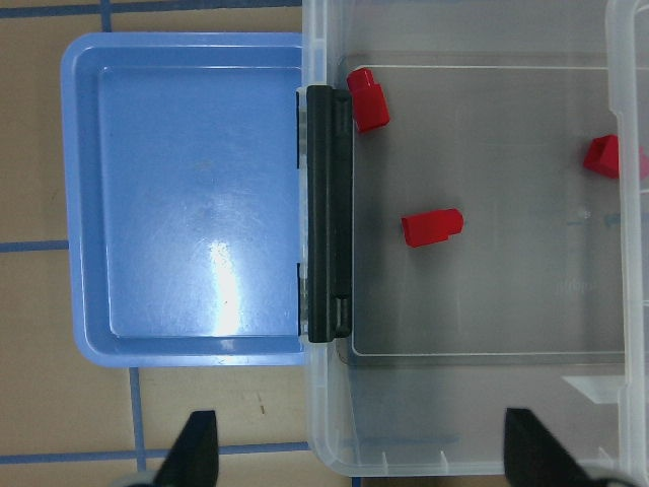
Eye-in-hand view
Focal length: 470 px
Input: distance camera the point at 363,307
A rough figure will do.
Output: approx. 0.51 metres
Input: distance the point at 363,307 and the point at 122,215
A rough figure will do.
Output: approx. 0.28 metres
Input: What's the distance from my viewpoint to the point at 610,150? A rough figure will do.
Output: approx. 0.47 metres
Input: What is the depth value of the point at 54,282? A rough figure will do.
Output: approx. 0.50 metres
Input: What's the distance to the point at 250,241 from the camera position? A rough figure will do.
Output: approx. 0.50 metres
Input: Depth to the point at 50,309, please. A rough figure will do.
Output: approx. 0.50 metres
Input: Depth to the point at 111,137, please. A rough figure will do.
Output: approx. 0.49 metres
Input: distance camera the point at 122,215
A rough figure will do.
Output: approx. 0.50 metres
